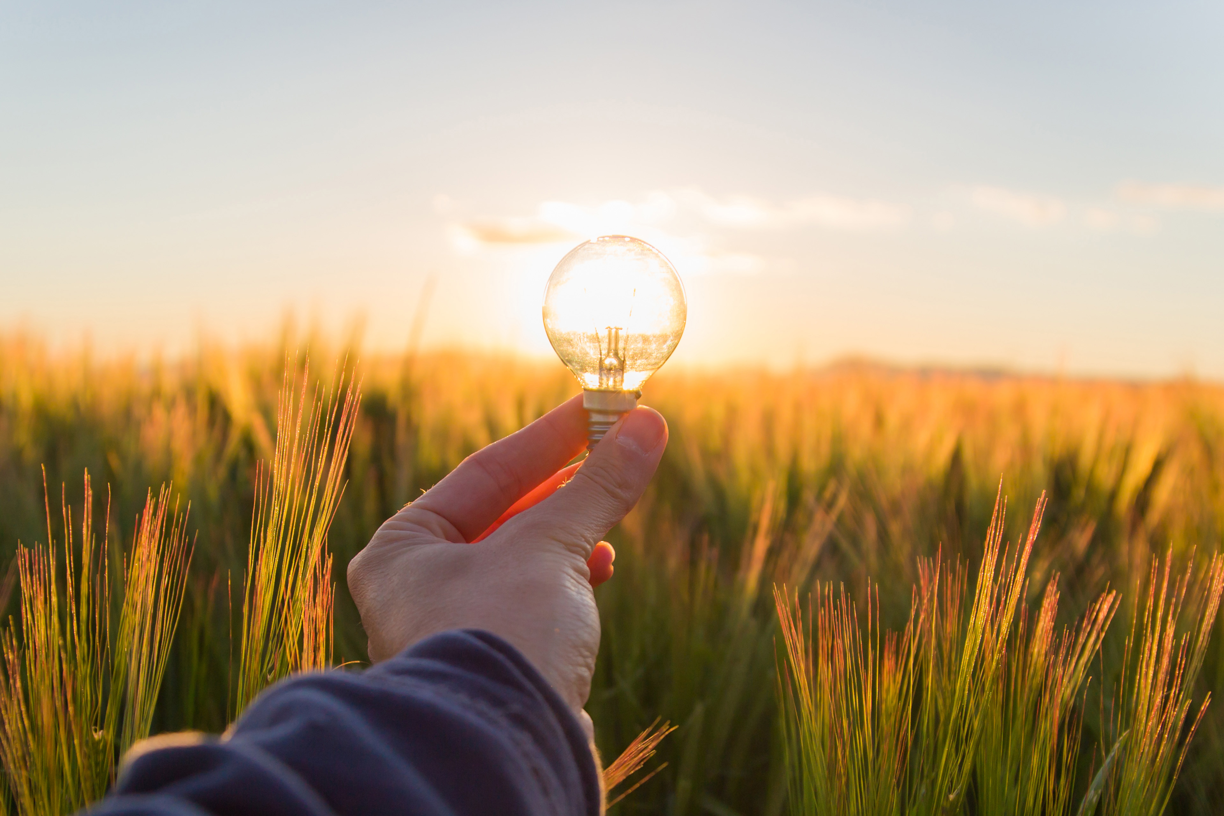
The depth of the glass globe of bulb is 0.31 m.
Along the camera's viewing axis, pixel 625,268 is 0.31 m out.
The camera is separated from pixel 467,497 by 0.31 m.
The distance of pixel 467,497 from pixel 623,300 is about 0.08 m.
Pixel 943,691 lies at a distance from the glass globe of bulb @ 615,321 of about 0.15 m.
Pixel 943,691 sits 0.30 m from the camera.
From the look of it, pixel 623,300 is 0.30 m from the camera.
